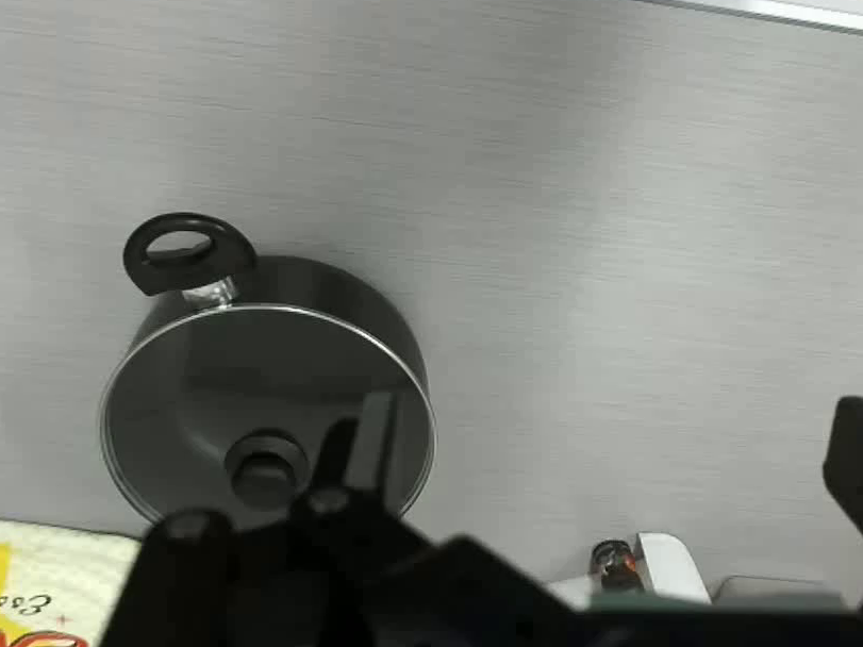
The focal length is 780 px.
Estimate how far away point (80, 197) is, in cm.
58.9
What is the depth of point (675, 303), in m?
0.68
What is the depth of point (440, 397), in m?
0.71
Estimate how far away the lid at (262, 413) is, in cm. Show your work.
Real size ≈ 23.9 cm
Edges: (102, 431), (426, 396)
Apparent size = √((426 − 102)² + (431 − 396)²) = 326 px
Distance from the camera = focal length × real size ÷ apparent size = 780 × 23.9 ÷ 326 = 57.2 cm
